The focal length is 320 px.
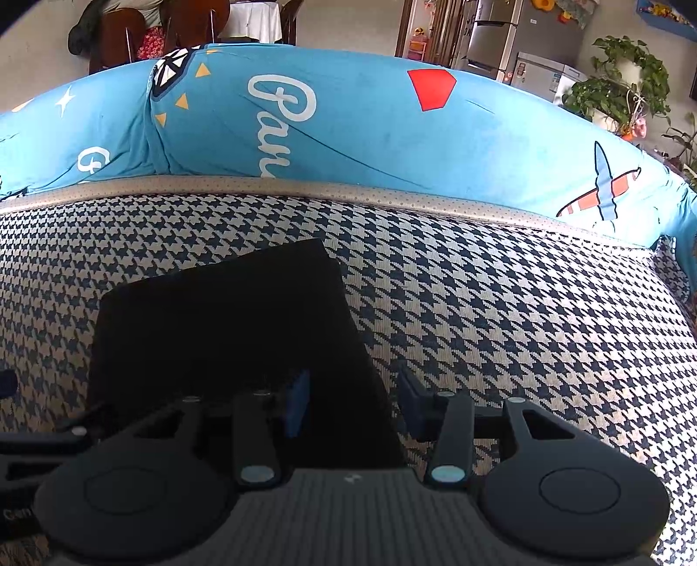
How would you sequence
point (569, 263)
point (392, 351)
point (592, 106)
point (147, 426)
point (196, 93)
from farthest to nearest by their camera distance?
point (592, 106) → point (569, 263) → point (196, 93) → point (392, 351) → point (147, 426)

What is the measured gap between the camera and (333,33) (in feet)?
8.977

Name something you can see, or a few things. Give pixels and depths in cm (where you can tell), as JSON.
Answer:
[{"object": "fridge", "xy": [501, 30]}, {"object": "bright blue printed cover", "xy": [349, 121], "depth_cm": 32.7}, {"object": "seat", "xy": [501, 313], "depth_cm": 26.8}]

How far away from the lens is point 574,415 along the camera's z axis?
0.669 ft

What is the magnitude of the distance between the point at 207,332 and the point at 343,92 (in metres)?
0.301

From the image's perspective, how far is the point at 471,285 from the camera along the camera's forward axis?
0.935ft

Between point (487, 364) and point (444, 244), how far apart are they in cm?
13.8

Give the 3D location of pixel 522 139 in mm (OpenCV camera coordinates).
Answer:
(219, -208, 335)

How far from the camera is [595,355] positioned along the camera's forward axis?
0.244 m

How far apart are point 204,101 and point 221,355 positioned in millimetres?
321

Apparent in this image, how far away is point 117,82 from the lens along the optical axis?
270 millimetres

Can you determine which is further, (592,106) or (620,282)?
(592,106)

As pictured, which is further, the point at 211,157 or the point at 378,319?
the point at 211,157

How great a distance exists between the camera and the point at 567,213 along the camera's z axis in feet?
1.248

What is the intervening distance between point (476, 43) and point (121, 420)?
2736mm

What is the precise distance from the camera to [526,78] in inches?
52.96

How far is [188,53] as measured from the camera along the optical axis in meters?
0.279

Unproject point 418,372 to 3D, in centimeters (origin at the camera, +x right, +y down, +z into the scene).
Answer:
(4.8, 5.0, 22.3)
